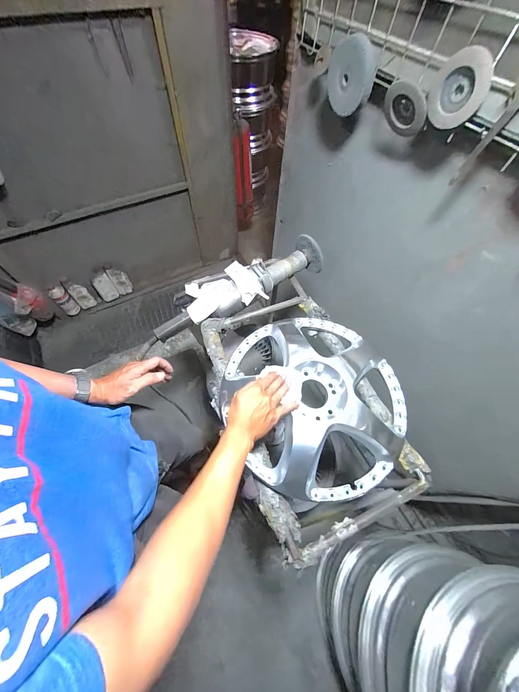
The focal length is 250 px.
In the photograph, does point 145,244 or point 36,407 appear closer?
point 36,407

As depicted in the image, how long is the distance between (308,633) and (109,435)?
3.685ft

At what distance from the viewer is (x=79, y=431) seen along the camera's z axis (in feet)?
0.99

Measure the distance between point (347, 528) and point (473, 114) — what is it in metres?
0.77

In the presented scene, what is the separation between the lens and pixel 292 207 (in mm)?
962

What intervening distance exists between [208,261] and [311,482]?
1576mm

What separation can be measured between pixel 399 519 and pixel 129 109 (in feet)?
6.53

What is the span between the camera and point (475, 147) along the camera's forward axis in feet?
1.42

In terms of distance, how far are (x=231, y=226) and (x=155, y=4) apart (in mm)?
969

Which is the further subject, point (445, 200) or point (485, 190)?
point (445, 200)

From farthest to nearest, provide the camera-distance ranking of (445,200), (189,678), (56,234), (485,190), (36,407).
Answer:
(56,234) > (189,678) > (445,200) > (485,190) > (36,407)

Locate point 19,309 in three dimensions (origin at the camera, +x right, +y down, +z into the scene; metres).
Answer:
(-1.054, -0.165, 1.080)

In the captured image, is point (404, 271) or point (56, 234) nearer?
point (404, 271)

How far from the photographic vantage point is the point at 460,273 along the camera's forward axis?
0.61 meters

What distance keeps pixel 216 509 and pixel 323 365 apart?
38.8 centimetres

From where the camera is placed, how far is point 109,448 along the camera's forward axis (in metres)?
0.35

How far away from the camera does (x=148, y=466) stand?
48.7cm

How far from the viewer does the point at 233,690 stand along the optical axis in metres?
0.82

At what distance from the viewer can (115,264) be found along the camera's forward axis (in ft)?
4.74

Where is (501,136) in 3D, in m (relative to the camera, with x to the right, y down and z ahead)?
(0.385, -0.335, 0.400)

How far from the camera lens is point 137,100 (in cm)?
97.1

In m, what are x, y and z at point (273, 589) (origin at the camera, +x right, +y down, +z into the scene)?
(0.049, 0.909, 0.963)

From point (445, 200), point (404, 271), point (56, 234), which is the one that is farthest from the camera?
point (56, 234)
